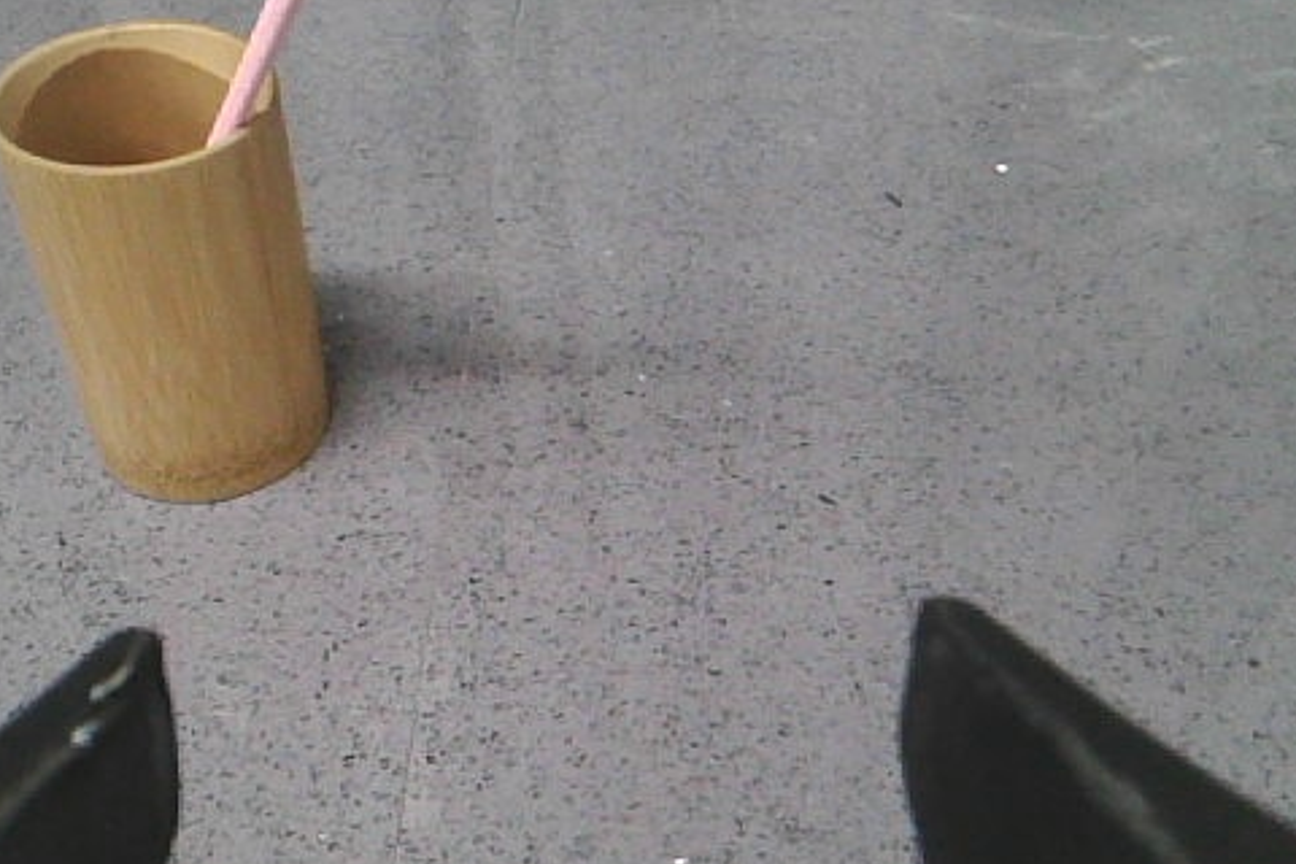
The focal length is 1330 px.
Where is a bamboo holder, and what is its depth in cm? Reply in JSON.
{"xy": [163, 233], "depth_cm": 35.0}
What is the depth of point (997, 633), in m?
0.11
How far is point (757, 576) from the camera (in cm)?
40.2
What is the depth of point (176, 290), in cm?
36.4
